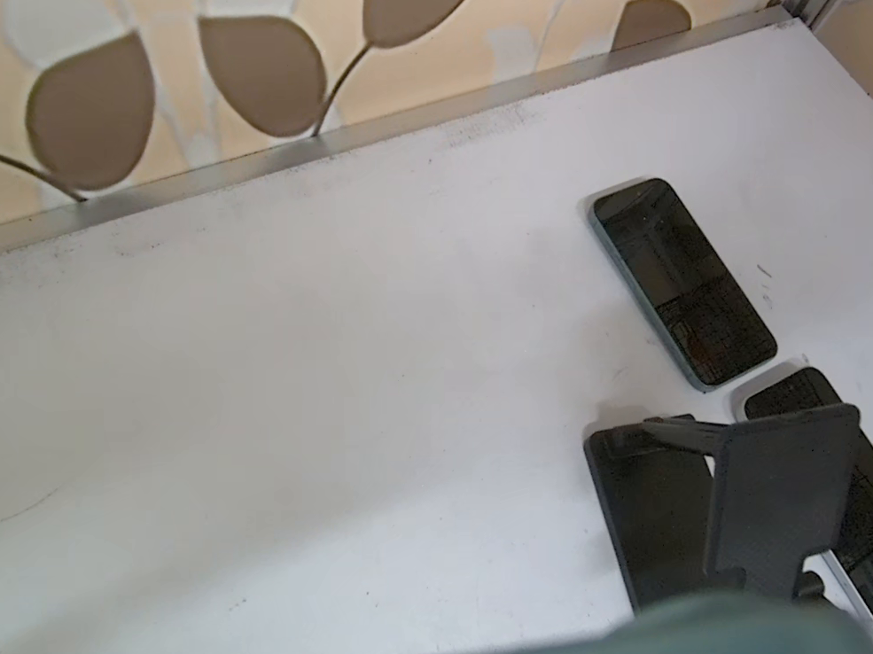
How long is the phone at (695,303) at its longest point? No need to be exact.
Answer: 145 millimetres
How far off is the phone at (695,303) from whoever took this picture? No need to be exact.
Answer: 395 millimetres
